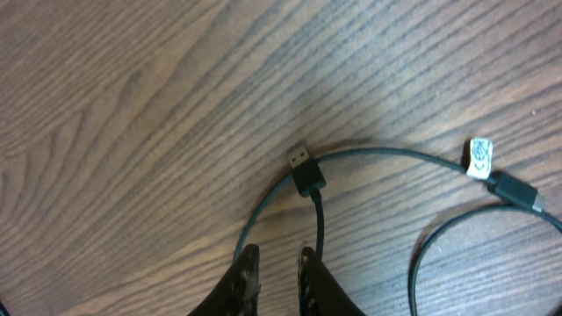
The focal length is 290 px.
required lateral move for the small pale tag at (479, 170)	right
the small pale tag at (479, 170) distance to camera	14.4 centimetres
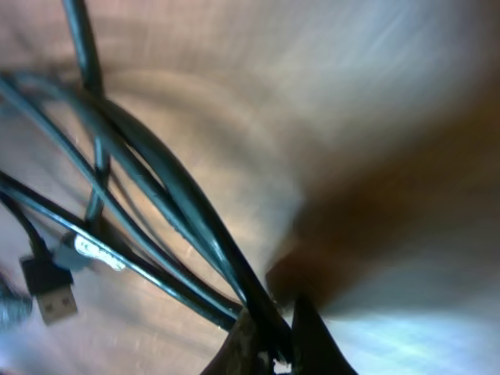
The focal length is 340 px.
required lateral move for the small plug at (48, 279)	left
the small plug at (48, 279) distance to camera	13.8 centimetres
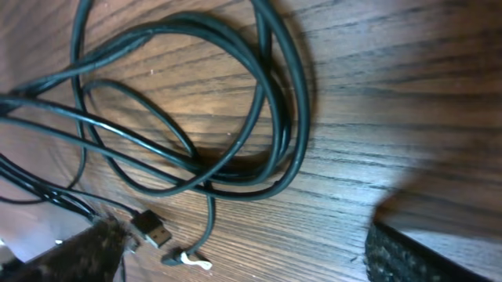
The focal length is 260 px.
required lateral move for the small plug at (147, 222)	left
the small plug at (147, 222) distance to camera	17.3 centimetres
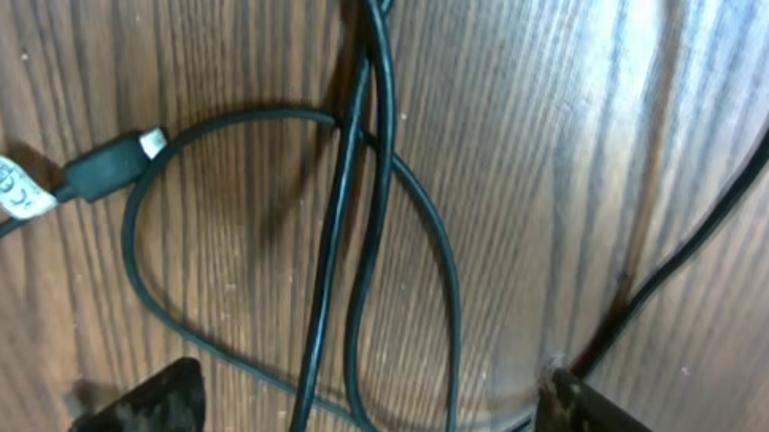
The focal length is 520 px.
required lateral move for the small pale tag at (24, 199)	left
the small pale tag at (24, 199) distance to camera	13.7 centimetres
